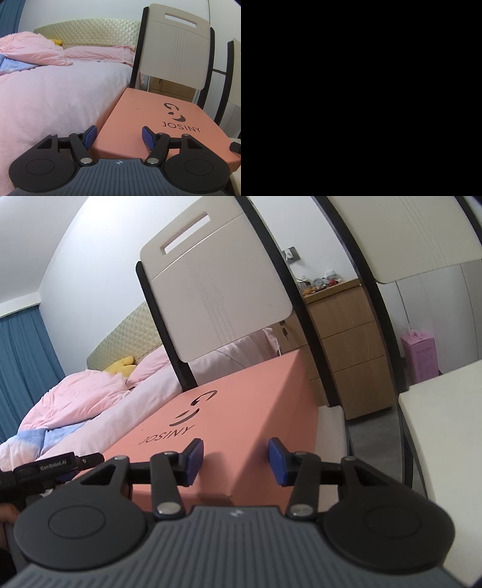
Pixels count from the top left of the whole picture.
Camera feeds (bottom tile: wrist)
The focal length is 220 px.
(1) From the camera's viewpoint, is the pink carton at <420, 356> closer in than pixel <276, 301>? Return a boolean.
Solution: false
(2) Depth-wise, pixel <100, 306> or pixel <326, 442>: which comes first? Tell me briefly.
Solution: Pixel <326, 442>, it seems.
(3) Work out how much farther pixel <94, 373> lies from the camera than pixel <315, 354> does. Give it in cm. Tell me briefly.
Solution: Close to 71.6 centimeters.
